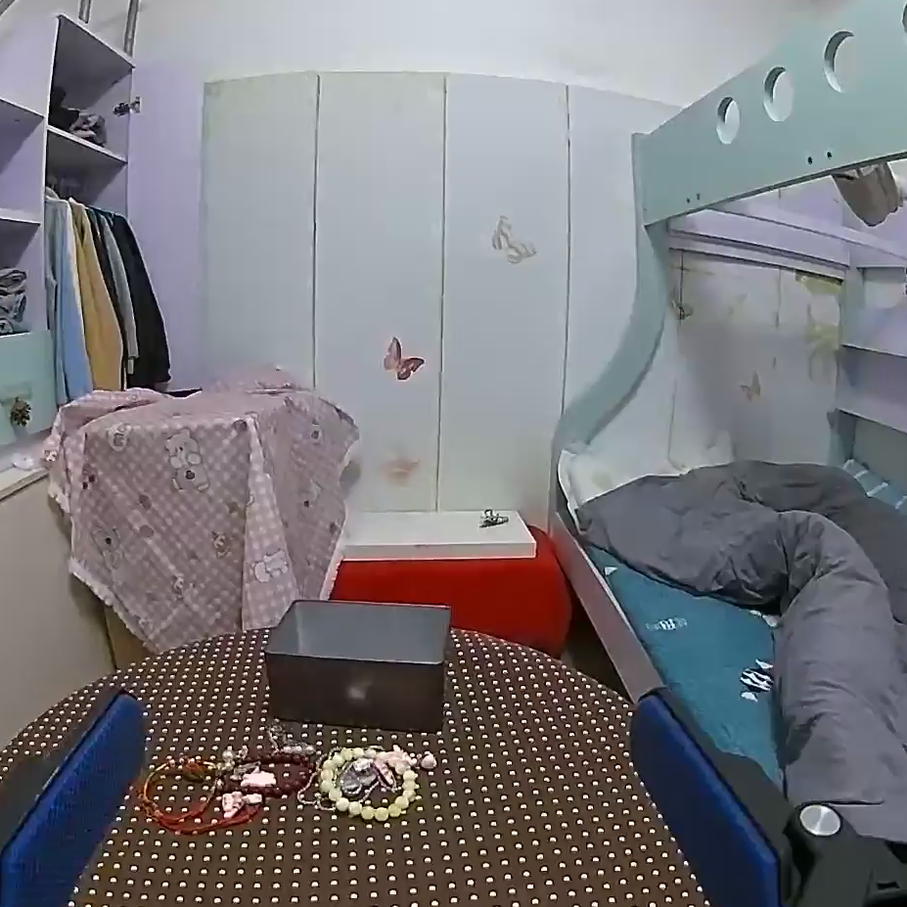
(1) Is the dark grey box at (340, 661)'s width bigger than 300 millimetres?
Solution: No
